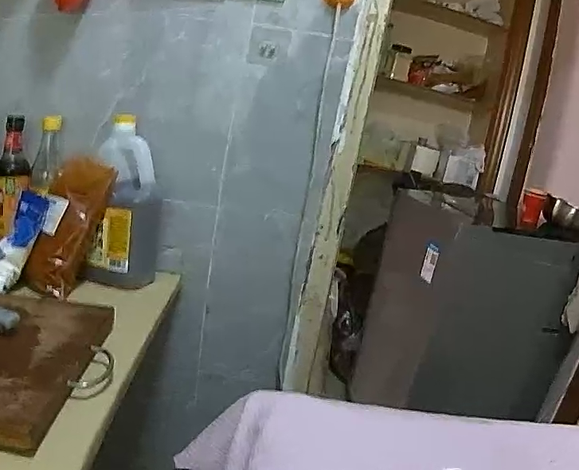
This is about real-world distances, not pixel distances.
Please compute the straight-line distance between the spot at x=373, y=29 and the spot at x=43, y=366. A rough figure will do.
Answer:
The real-world distance between the spot at x=373, y=29 and the spot at x=43, y=366 is approximately 66 centimetres.
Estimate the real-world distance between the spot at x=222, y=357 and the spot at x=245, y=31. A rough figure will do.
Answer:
The Euclidean distance from the spot at x=222, y=357 to the spot at x=245, y=31 measures 55 centimetres.
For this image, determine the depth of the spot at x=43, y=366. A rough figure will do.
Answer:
Judging by eye, the spot at x=43, y=366 is 42 centimetres from the camera.
